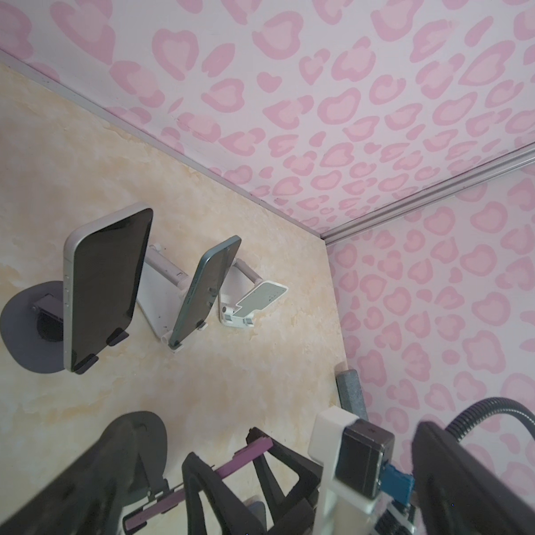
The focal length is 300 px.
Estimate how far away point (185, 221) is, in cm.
48.2
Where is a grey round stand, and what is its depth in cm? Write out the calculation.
Position in the image: (39, 353)
Endpoints: (30, 287), (31, 370)
Apparent size = √((31 - 30)² + (370 - 287)²) = 83 px
Actual size ≈ 7.5 cm
Distance = focal length × actual size / apparent size = 300 × 7.5 / 83 = 27.1 cm
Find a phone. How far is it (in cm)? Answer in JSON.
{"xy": [214, 264], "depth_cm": 32.6}
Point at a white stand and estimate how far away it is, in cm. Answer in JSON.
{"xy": [247, 296], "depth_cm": 45.6}
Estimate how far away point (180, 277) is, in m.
0.37
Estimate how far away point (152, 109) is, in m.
0.46
